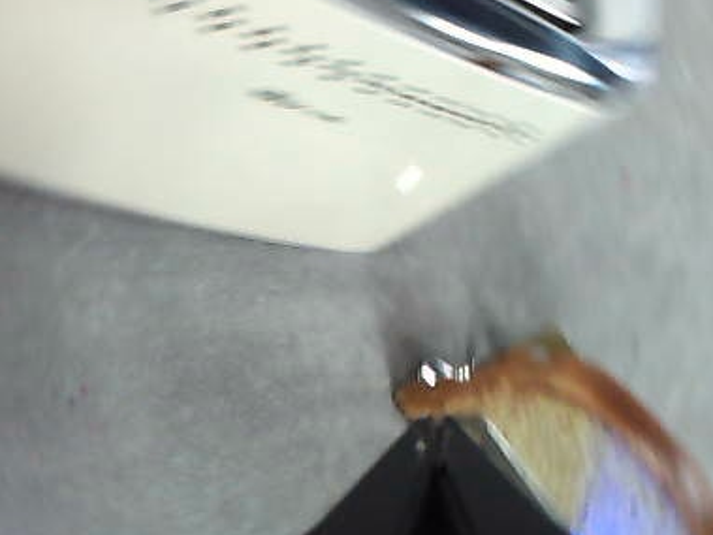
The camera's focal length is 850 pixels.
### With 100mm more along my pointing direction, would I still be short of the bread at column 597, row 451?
yes

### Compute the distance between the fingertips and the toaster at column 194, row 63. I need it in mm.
171

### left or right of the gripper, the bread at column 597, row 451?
right

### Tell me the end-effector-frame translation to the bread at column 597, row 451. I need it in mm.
right 77, down 151, forward 247

